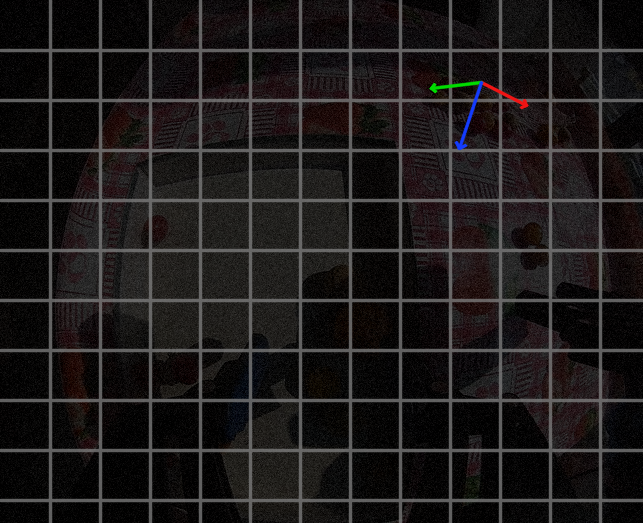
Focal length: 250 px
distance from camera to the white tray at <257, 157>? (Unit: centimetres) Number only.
17.5
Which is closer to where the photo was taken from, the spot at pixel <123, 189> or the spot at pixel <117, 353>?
spot at pixel <117, 353>
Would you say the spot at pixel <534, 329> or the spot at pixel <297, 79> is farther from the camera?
spot at pixel <297, 79>
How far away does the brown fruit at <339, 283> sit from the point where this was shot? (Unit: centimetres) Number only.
15.6
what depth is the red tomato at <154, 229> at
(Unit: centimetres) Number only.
16.0
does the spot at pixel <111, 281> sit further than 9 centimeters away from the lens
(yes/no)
Yes
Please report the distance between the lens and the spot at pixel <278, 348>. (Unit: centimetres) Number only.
16.8
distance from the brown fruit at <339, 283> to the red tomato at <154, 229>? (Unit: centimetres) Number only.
14.8
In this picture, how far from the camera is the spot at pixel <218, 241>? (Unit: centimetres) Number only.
17.8
